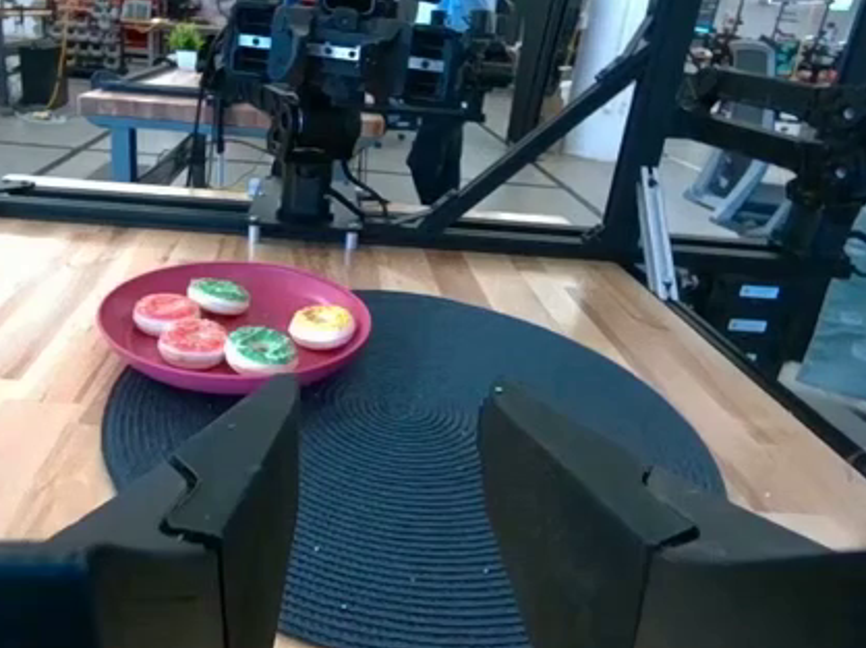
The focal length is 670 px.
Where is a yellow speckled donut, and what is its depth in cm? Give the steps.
Location: (324, 328)
Edges: (289, 327), (355, 327)
Apparent span = 355 - 289 = 66 px
Real span ~ 5.0 cm
Depth = focal length * real span / apparent span = 670 * 5.0 / 66 = 50.8 cm
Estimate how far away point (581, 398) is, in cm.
49.1
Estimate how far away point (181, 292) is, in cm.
57.0
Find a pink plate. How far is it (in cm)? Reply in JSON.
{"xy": [282, 288], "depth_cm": 58.9}
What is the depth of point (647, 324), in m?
0.64
